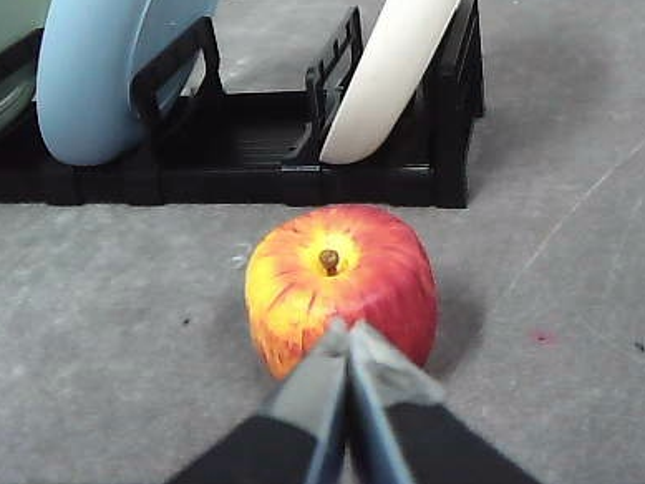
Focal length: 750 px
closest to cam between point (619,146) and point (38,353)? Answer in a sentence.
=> In the depth comparison of point (619,146) and point (38,353), the closer one is point (38,353).
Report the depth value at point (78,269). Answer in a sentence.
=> Point (78,269) appears at a camera distance of 0.40 m.
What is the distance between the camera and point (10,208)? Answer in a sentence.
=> Along the camera's viewing axis, point (10,208) is 0.47 m out.
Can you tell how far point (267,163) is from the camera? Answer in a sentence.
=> Point (267,163) has a depth from the camera of 0.42 m.
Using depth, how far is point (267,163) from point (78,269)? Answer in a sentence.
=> The distance from point (267,163) to point (78,269) is 0.12 m.
